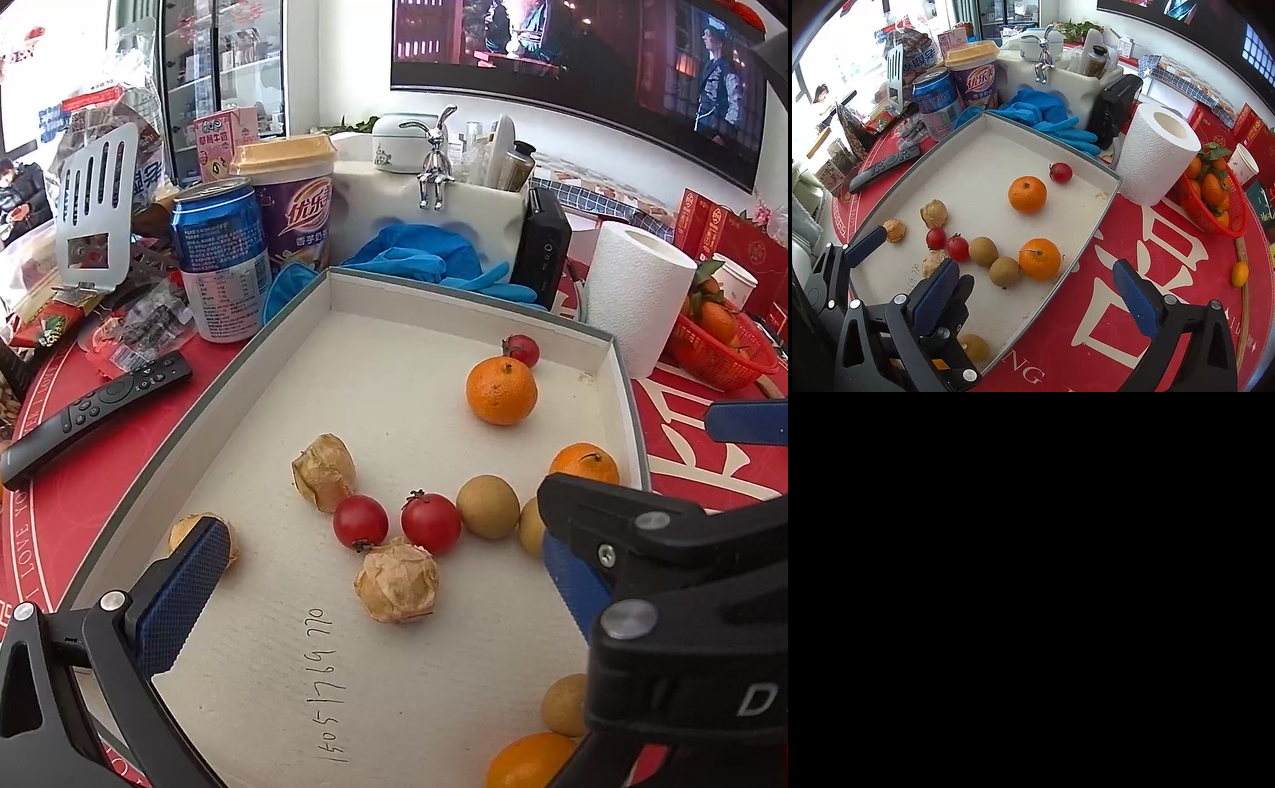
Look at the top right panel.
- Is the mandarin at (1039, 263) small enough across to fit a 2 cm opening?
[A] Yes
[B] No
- B
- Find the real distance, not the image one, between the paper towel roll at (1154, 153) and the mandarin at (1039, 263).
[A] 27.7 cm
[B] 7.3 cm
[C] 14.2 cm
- C
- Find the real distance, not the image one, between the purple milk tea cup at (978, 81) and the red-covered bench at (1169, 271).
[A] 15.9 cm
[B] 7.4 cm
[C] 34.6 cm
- C
